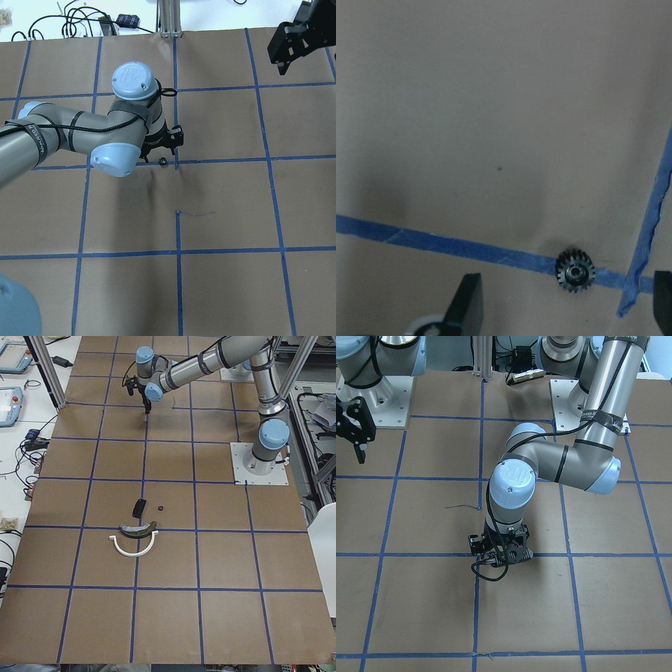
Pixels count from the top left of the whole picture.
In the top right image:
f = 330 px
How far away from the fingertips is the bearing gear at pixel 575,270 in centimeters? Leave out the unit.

3.2

